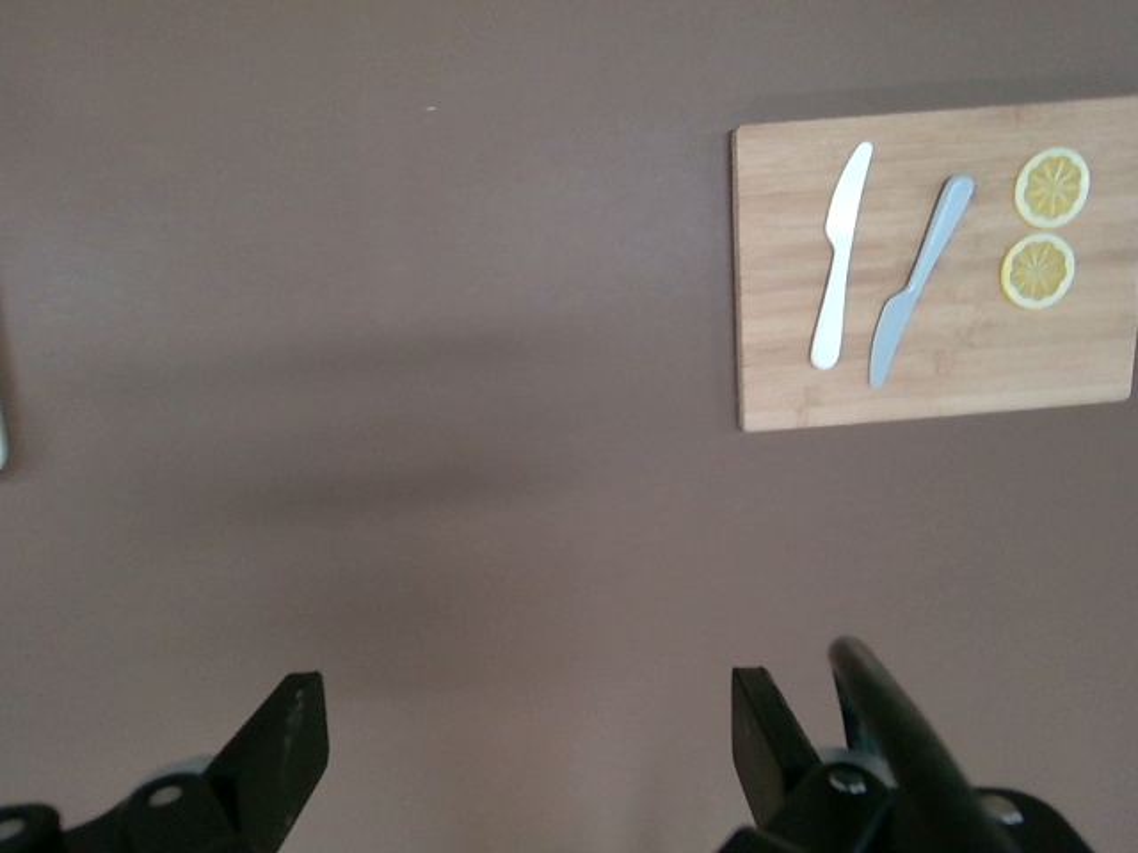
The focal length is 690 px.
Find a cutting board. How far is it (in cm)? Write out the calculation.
Position in the image: (973, 354)
Edges: (928, 113), (950, 414)
Apparent size = sqrt((950 - 928)**2 + (414 - 113)**2) = 302 px
Physical size ~ 23.8 cm
Depth = focal length * physical size / apparent size = 690 * 23.8 / 302 = 54.4 cm
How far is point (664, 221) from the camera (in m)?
0.536
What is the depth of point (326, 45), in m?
0.502
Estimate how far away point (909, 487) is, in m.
0.591
